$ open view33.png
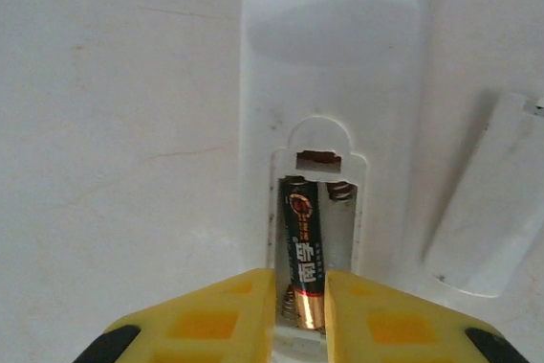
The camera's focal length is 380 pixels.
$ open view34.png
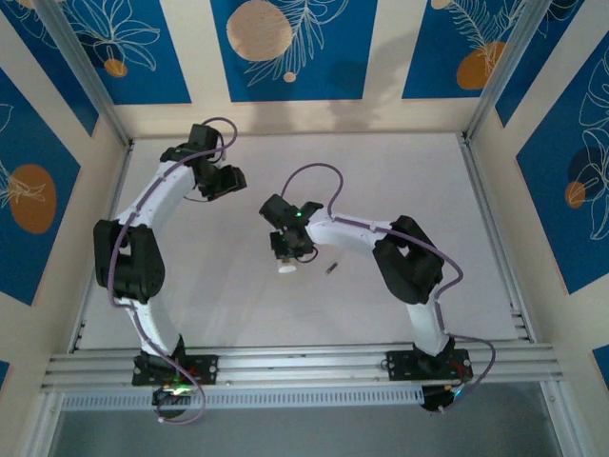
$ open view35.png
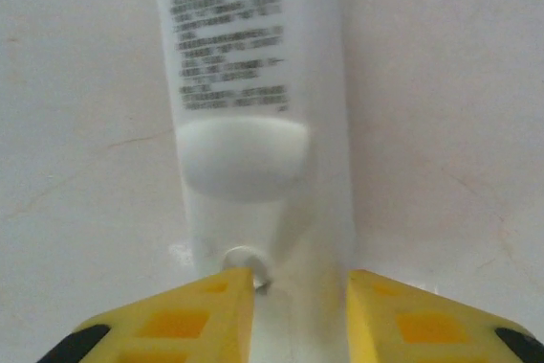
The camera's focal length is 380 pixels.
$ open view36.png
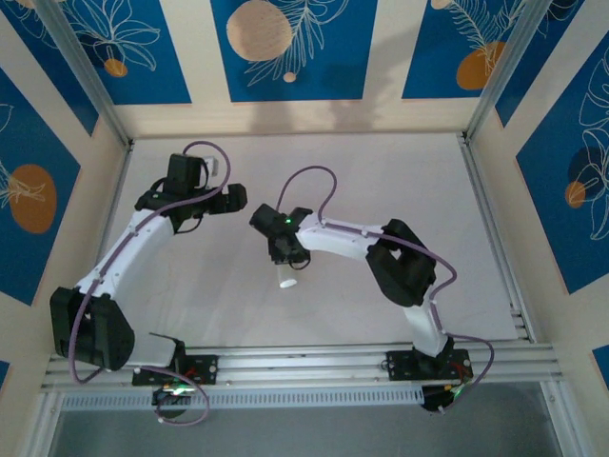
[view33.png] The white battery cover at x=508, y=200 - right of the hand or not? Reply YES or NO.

YES

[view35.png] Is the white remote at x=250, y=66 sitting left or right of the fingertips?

left

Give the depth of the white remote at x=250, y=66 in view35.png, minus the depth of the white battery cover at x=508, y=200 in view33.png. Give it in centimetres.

-2.2 centimeters

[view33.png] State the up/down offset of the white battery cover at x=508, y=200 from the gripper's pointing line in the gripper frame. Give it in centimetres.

up by 1.3 centimeters

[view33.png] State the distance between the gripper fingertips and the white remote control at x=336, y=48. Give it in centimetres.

6.0 centimeters

